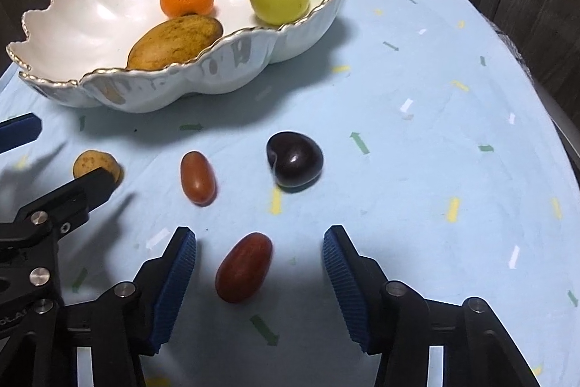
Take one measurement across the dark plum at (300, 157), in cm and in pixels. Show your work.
True size ≈ 2.6 cm
Opposite edges: (270, 168), (321, 150)
Apparent size = √((321 − 270)² + (168 − 150)²) = 54 px
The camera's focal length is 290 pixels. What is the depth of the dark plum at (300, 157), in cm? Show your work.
Distance from the camera = focal length × true size ÷ apparent size = 290 × 2.6 ÷ 54 = 14.0 cm
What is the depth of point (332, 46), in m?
0.216
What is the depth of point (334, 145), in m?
0.162
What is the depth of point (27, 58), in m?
0.153
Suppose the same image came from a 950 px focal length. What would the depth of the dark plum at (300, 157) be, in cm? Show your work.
Distance from the camera = focal length × true size ÷ apparent size = 950 × 2.6 ÷ 54 = 45.7 cm
